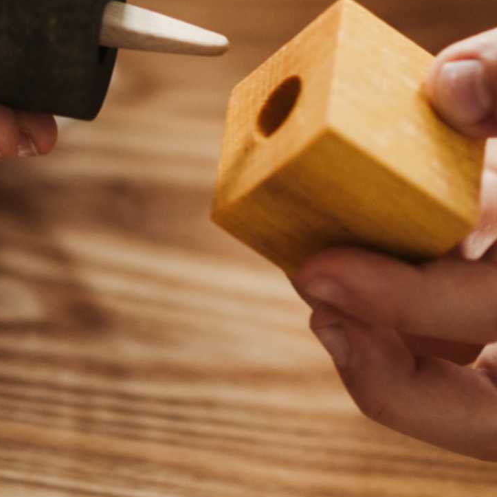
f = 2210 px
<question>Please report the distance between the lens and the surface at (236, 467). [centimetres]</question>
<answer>38.6 centimetres.</answer>
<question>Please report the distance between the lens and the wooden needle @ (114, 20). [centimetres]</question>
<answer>34.6 centimetres.</answer>
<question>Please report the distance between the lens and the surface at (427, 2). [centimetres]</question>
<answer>47.5 centimetres.</answer>
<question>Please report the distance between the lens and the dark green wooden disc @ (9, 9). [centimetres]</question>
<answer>34.2 centimetres.</answer>
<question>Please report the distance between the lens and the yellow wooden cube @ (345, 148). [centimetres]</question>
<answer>32.6 centimetres.</answer>
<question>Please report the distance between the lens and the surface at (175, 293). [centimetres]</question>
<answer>41.3 centimetres.</answer>
